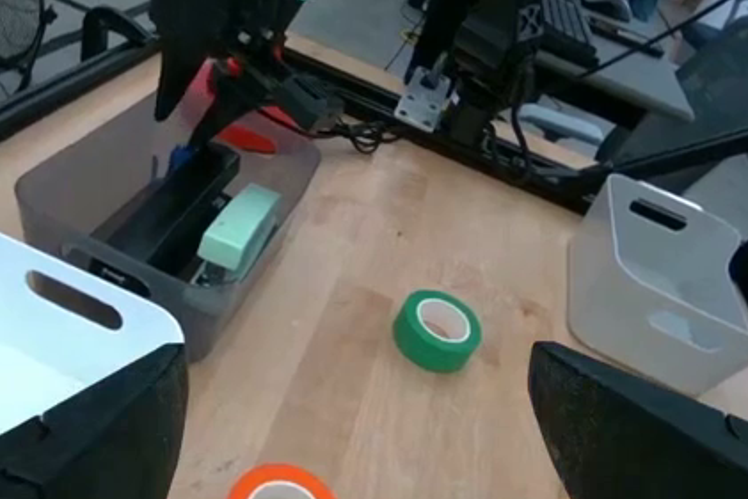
| the green tape @ column 434, row 325 side relative to gripper (left/right) | Right. |
| remaining end effector advance to the green tape @ column 434, row 325 | 298 mm. |
